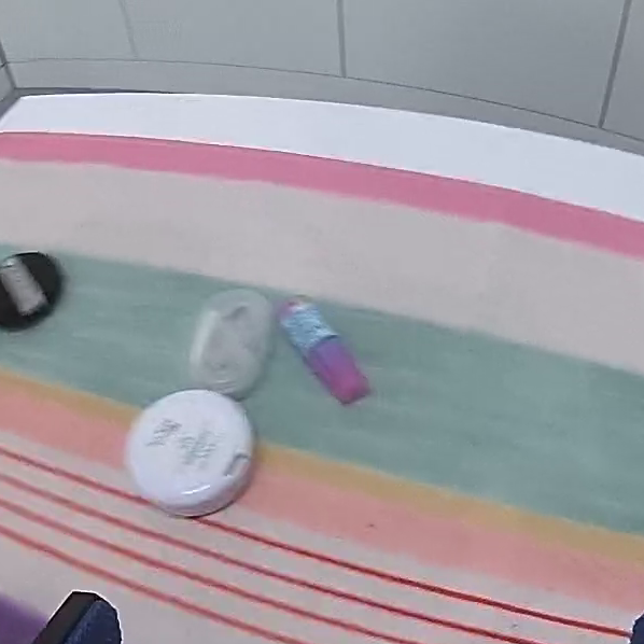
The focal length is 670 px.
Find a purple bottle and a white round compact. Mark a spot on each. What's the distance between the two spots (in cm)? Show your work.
Purple bottle: pixel (320, 345), depth ≈ 30.0 cm
White round compact: pixel (189, 443), depth ≈ 27.5 cm
Offset across the image ≈ 7.0 cm
Depth offset = 30.0 - 27.5 = 2.5 cm
Straight-line distance = √(offset across the image² + depth offset²) = √(7.0² + 2.5²) = 7.4 cm
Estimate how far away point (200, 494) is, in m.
0.267
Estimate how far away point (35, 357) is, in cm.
32.3
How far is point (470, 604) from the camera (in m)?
0.254
